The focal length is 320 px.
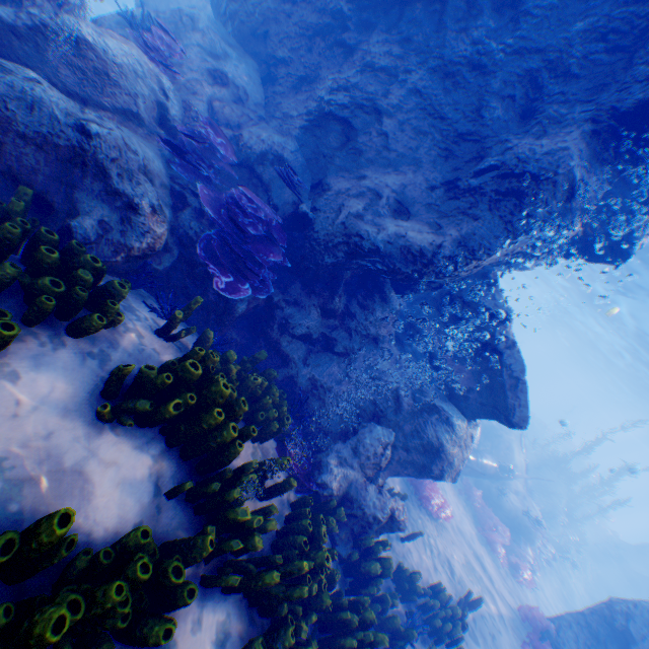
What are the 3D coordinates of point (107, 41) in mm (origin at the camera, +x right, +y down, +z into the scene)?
(-3516, -4603, 5270)

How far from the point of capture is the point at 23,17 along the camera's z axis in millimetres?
4801

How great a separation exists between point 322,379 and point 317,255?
2.46m

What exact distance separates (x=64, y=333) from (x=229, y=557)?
2.77 m

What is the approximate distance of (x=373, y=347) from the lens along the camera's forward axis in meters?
7.04

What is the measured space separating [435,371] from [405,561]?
446cm

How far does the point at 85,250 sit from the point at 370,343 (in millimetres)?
5202

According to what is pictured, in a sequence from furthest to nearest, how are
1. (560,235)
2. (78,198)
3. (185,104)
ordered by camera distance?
(185,104) > (560,235) > (78,198)

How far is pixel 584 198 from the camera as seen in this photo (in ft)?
18.2

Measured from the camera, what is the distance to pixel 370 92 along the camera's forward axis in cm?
678

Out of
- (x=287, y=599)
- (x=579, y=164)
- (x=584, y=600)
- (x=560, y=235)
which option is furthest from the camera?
(x=584, y=600)

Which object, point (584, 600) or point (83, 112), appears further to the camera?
point (584, 600)

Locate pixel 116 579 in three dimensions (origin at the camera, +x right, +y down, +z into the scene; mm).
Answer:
(-1404, 1718, 2186)

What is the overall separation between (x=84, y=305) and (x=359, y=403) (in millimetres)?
4911

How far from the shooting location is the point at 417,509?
31.4 ft

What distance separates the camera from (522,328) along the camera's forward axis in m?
76.5

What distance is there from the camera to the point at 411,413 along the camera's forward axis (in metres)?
6.62

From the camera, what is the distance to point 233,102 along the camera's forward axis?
8.20 metres

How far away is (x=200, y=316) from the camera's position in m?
5.92

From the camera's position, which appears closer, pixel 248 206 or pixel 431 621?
pixel 248 206

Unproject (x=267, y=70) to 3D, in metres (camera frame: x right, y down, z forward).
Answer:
(-1.52, -6.72, 8.59)

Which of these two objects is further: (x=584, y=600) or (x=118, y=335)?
(x=584, y=600)

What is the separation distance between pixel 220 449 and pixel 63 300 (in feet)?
6.92
